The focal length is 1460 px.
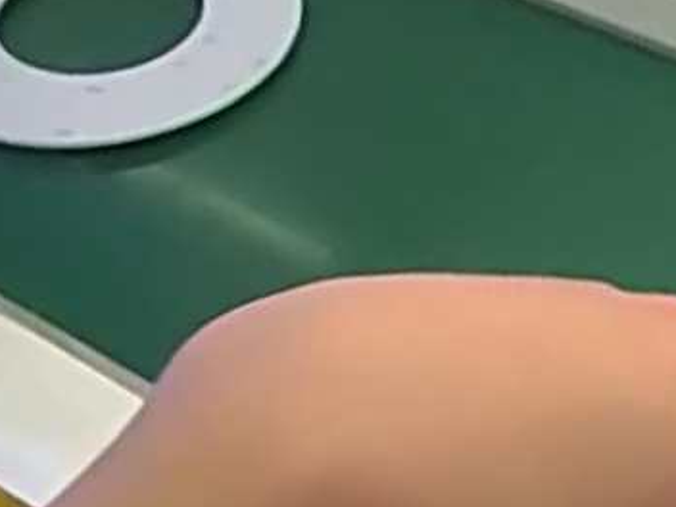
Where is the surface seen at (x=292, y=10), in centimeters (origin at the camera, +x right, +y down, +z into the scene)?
(-2.2, -12.1, 73.3)

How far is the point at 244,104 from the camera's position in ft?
2.256

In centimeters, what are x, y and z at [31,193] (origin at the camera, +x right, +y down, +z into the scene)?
(-13.9, -2.7, 67.8)

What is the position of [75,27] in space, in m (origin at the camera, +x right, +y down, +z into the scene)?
(-0.127, -0.110, 0.728)

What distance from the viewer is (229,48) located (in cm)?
70.5

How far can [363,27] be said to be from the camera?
0.729m

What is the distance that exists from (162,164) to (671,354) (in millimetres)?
418

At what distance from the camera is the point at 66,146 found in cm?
66.7

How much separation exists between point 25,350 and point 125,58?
180 mm

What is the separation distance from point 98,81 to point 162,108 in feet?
0.127

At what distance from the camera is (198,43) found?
0.712 m

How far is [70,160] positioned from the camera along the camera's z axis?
67.0 cm

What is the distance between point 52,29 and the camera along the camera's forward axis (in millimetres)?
725

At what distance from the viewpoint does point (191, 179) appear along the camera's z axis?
67.1 cm

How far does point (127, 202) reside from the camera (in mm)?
675
